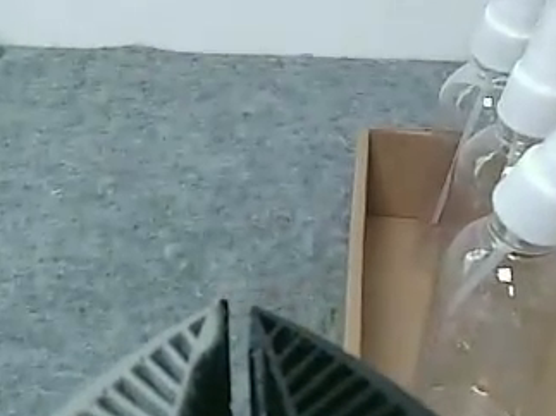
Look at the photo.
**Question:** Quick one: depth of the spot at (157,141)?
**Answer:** Maybe 38.1 cm.

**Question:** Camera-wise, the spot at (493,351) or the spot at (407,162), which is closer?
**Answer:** The spot at (493,351), by the look of it.

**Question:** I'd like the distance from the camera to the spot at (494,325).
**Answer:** The camera is 22.9 cm from the spot at (494,325).

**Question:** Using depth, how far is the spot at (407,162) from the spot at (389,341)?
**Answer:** It's about 8.5 cm.

